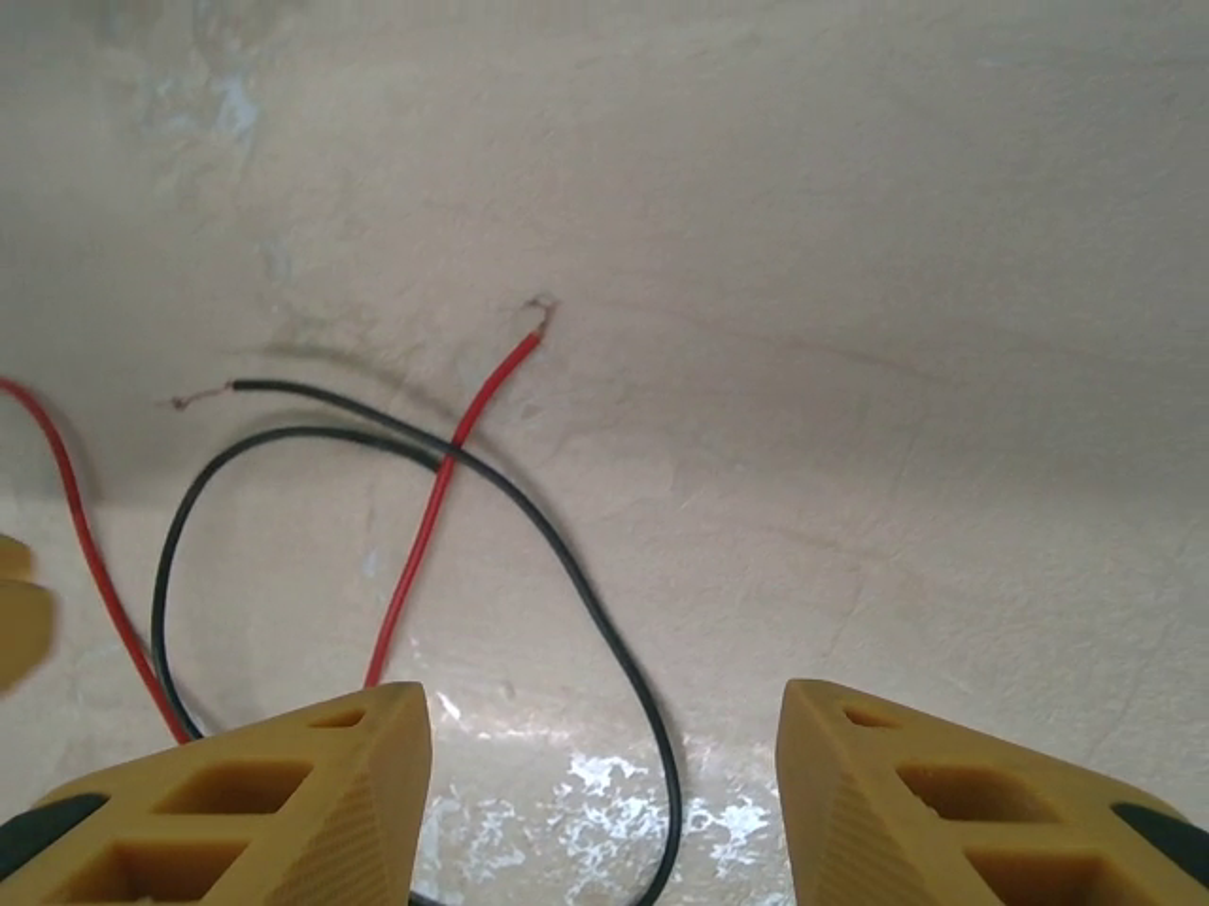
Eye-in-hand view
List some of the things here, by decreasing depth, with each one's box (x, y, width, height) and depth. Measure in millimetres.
1. red wire: [0, 376, 191, 368], 226 mm
2. red wire: [365, 310, 185, 379], 191 mm

